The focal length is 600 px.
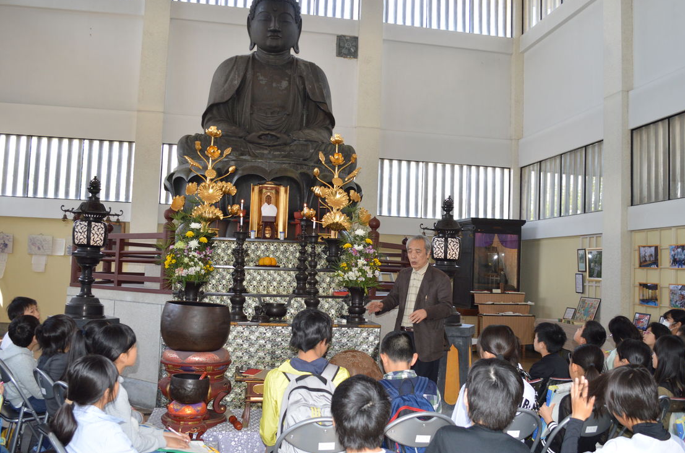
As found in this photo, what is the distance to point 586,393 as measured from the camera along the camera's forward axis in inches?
83.2

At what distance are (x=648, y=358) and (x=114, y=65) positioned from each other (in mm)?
11105

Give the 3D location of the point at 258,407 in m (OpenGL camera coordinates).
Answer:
(-0.60, -1.31, -4.33)

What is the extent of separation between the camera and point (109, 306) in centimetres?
652

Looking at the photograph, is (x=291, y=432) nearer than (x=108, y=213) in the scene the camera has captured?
Yes

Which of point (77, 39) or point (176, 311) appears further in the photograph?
point (77, 39)

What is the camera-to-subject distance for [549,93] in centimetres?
1199

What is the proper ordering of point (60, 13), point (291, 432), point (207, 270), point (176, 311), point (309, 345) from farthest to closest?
point (60, 13), point (207, 270), point (176, 311), point (309, 345), point (291, 432)

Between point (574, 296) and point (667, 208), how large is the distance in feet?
9.23

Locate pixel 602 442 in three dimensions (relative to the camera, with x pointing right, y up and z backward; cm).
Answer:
(107, -89, -246)

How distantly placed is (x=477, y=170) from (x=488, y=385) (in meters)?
11.6

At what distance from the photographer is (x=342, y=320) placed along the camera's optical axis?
562 centimetres

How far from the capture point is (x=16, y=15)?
11.5m

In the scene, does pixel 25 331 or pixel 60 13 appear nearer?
pixel 25 331

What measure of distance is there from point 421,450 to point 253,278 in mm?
4341

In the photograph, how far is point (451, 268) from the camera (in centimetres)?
678

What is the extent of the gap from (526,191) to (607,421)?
10839mm

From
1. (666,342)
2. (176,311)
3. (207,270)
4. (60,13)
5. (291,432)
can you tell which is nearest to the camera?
(291,432)

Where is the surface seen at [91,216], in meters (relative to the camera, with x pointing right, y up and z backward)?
(-2.64, 0.11, -6.32)

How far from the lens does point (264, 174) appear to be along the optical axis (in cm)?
759

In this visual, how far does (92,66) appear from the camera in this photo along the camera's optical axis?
11.6 metres

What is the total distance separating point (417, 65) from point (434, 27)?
1055 mm

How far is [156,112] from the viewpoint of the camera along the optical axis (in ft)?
37.6
